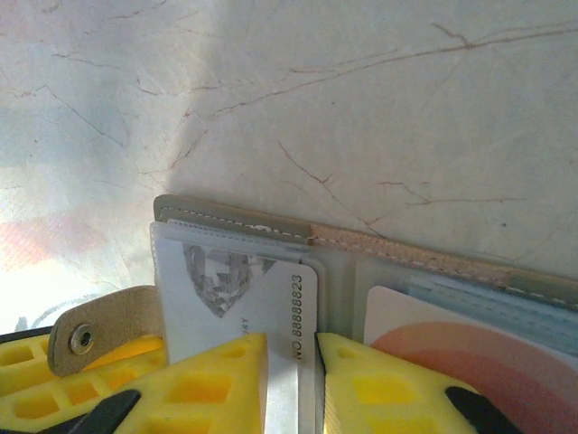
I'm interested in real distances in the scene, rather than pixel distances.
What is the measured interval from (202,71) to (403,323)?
0.275 feet

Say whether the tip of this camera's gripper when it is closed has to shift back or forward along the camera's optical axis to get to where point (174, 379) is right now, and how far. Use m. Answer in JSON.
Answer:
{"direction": "back", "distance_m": 0.025}

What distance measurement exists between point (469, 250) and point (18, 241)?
0.851 feet

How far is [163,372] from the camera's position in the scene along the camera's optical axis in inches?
2.76

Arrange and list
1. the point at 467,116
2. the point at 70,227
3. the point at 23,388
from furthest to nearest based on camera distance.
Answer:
the point at 70,227 → the point at 23,388 → the point at 467,116

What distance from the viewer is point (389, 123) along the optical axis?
0.241 ft

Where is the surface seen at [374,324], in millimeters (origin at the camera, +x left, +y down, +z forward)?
(-21, 25, 85)

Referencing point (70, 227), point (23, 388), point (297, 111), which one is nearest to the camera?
point (297, 111)

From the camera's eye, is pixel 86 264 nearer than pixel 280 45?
No

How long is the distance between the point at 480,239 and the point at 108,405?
0.074 metres

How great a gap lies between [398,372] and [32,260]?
0.235m

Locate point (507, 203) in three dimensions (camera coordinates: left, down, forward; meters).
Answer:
(-0.041, -0.003, 0.065)

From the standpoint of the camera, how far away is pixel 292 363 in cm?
10.6

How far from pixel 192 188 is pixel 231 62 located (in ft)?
0.134

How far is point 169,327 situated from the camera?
0.130 metres

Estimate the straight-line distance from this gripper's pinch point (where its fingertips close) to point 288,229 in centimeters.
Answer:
3.2

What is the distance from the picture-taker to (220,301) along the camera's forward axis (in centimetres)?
11.2

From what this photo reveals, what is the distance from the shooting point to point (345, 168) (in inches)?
3.21

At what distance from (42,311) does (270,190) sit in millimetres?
219

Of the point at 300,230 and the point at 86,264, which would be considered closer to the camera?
the point at 300,230

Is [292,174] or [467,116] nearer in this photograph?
[467,116]

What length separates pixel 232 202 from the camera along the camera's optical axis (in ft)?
0.346

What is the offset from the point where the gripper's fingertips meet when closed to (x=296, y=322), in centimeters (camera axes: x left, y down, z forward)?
(-0.2, -0.6, 0.6)

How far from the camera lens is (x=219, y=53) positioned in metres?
0.094

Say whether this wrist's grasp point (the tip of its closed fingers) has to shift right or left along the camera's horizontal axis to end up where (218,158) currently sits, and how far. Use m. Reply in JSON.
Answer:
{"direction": "left", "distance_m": 0.021}

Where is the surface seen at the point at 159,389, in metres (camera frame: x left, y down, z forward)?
(0.023, 0.031, 0.064)

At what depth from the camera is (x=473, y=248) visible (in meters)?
0.070
